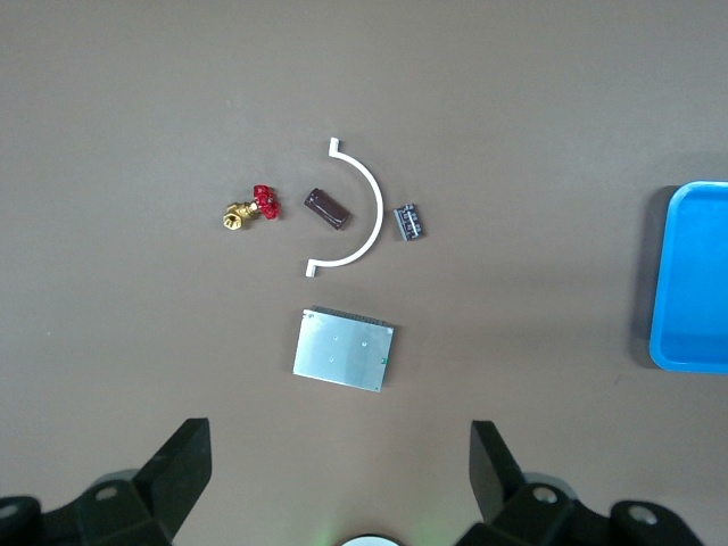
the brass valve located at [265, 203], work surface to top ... 4.6 centimetres
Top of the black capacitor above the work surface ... 2.5 centimetres
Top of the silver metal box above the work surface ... 3.7 centimetres
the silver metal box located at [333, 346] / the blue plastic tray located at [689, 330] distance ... 51.7 centimetres
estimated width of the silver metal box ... 13.0 centimetres
